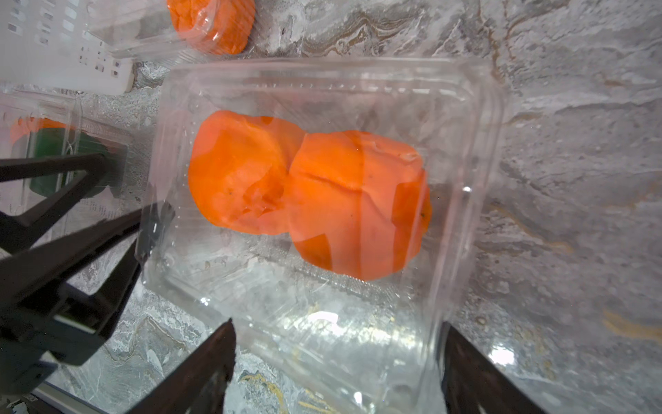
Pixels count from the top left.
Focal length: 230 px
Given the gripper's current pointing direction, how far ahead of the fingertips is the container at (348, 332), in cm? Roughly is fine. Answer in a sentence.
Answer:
In the gripper's forward direction, the gap from the tips to the container at (348, 332) measures 4 centimeters.
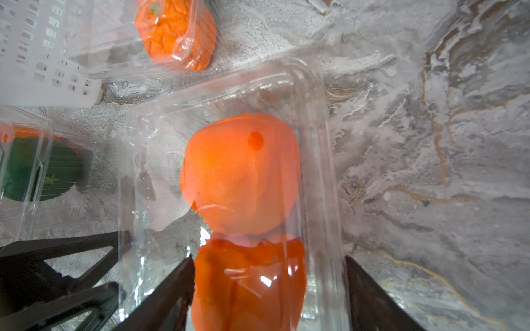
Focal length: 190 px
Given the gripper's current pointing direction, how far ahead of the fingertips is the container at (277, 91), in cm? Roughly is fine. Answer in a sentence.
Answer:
In the gripper's forward direction, the gap from the tips to the container at (277, 91) measures 11 centimeters.
